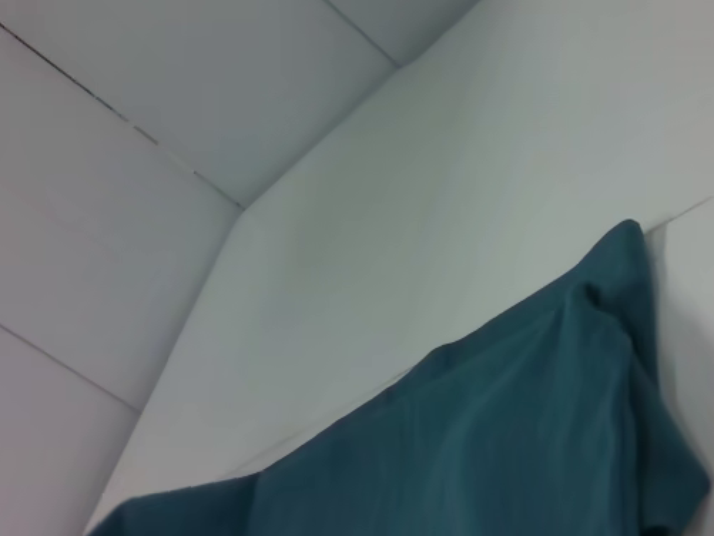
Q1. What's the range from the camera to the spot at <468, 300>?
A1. 577 millimeters

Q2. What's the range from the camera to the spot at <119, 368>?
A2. 1150 millimeters

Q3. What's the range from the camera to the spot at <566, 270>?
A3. 503 millimeters

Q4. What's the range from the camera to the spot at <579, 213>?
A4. 530 millimeters

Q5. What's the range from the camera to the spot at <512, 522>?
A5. 409 millimeters

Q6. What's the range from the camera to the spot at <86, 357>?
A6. 1128 millimeters

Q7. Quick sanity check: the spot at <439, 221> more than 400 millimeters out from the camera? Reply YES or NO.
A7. YES

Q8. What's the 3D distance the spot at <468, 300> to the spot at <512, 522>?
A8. 194 millimeters

